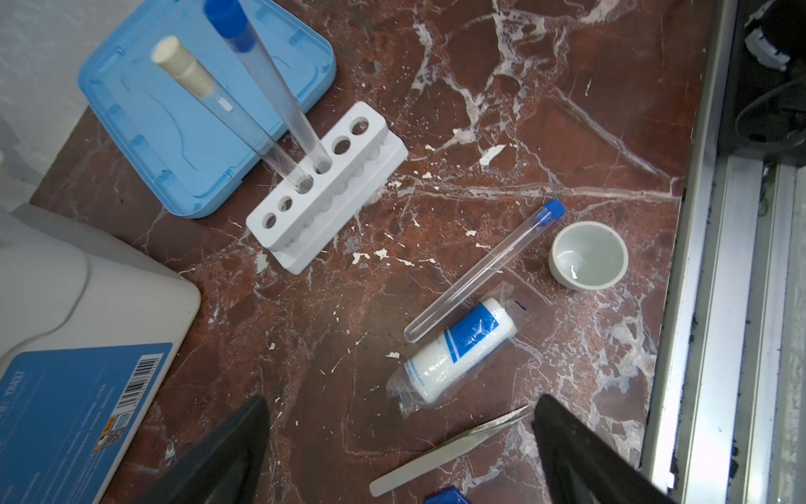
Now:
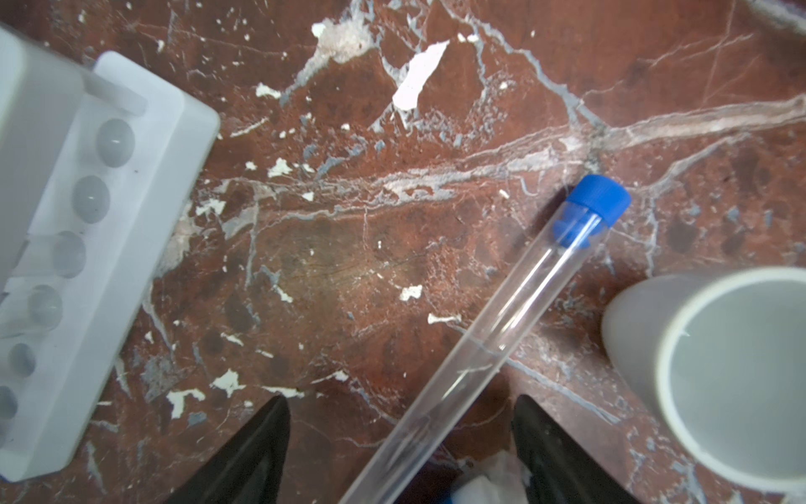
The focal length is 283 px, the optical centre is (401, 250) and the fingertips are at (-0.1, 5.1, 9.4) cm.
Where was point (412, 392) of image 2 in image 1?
[462, 273]
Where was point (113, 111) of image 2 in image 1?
[377, 142]
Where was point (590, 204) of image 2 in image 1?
[549, 207]
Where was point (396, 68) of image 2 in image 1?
[483, 150]
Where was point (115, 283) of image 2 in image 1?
[352, 202]
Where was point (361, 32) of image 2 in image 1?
[472, 135]
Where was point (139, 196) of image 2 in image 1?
[375, 172]
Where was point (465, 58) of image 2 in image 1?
[511, 152]
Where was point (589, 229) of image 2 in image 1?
[546, 217]
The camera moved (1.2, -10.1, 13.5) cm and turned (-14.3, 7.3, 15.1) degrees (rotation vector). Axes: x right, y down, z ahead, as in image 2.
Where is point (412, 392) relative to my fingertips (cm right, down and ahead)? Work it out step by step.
In image 1: (462, 273)
Lens distortion: small
Without the rotation = (462, 273) rotated by (14.3, -7.3, -15.1) degrees = (421, 191)
Parallax in y = 191 - 392 = -201 px
Pixels from centre = 191 - 250 = -59 px
Depth = (focal length × move down - pixels from centre × move ahead) / parallax = (283 × (-10.1) - (-59) × 13.5) / (-201) = (-2858.3 - (-796.5)) / (-201) = -2061.8 / (-201) = 10.3 cm
Right of the camera ≈ 0.4 cm
Down from the camera ≈ 4.8 cm
From the fingertips = (right, down, depth) - fingertips = (0.4, 4.8, 10.3) - (-0.1, 5.1, 9.4) = (0.5, -0.3, 0.9) cm
Between the fingers? maybe
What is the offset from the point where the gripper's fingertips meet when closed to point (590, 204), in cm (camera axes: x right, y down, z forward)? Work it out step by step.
In image 1: (549, 207)
Lens distortion: small
Without the rotation = (549, 207) rotated by (14.3, -7.3, -15.1) degrees = (491, 101)
Parallax in y = 101 - 204 = -103 px
Pixels from centre = 101 - 250 = -149 px
Depth = (focal length × move down - pixels from centre × move ahead) / parallax = (283 × (-10.1) - (-149) × 13.5) / (-103) = (-2858.3 - (-2011.5)) / (-103) = -846.8 / (-103) = 8.2 cm
Right of the camera = (x - centre x) × depth / focal length = (590 - 401) × 8.2 / 283 = 5.5 cm
Down from the camera = (y - centre y) × depth / focal length = (204 - 250) × 8.2 / 283 = -1.3 cm
From the fingertips = (right, down, depth) - fingertips = (5.5, -1.3, 8.2) - (-0.1, 5.1, 9.4) = (5.6, -6.4, -1.2) cm
Between the fingers? no
